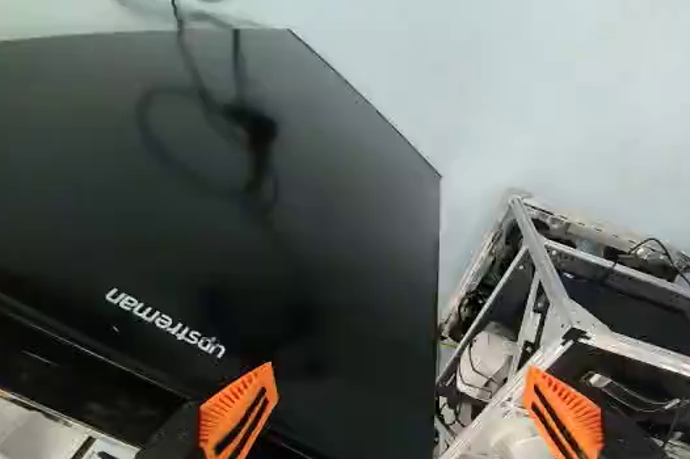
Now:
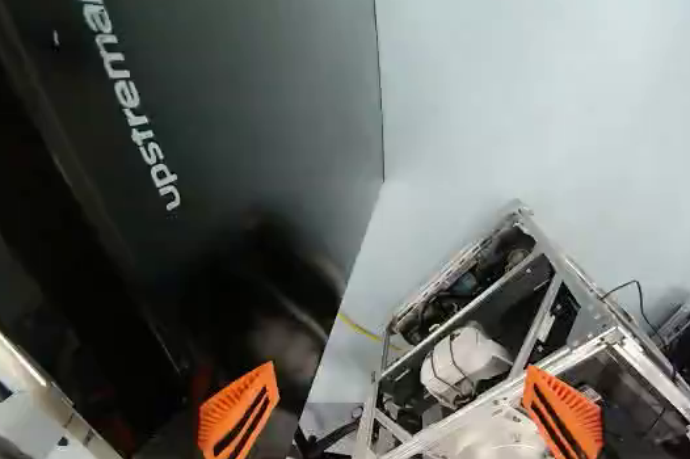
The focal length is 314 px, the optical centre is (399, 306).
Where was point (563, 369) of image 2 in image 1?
[545, 369]
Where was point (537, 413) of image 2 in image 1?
on the gripper
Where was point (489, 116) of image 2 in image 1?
[456, 125]
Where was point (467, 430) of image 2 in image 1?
[494, 429]
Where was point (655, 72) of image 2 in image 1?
[612, 6]
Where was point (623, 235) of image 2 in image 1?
[652, 175]
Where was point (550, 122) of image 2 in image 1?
[517, 104]
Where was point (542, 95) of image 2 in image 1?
[498, 84]
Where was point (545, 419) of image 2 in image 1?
on the gripper
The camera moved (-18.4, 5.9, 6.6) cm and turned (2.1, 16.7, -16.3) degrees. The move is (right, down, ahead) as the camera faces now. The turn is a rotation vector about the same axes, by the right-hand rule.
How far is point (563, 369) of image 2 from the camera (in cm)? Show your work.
Match in image 1: (545, 369)
Lens distortion: small
Without the rotation = (545, 369) rotated by (-2.1, -16.7, 16.3) degrees = (424, 399)
Shift in x = 424 - 563 = -139 px
Pixels from centre = 424 - 399 = 25 px
Depth = (focal length * move right - pixels from centre * move ahead) / shift = (314 * (-18.4) - 25 * 6.6) / (-139) = (-5777.6 - 165) / (-139) = -5942.6 / (-139) = 42.8 cm
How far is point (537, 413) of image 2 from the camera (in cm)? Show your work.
Match in image 1: it moves with the camera, so can't triangulate
Depth by eye: about 16.6 cm
